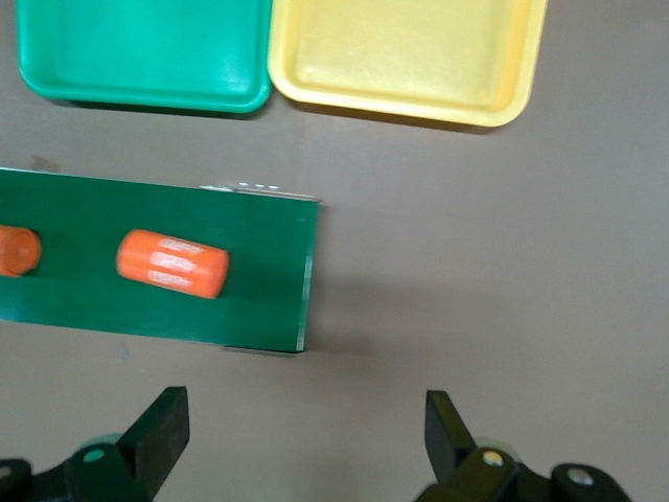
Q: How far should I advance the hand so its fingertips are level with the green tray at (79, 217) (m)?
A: Around 0.228 m forward.
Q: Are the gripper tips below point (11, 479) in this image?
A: No.
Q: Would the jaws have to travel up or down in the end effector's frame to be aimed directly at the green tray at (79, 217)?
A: Shift up.
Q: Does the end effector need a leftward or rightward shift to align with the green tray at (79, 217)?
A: My answer: left.
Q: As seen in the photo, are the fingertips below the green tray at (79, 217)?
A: Yes.
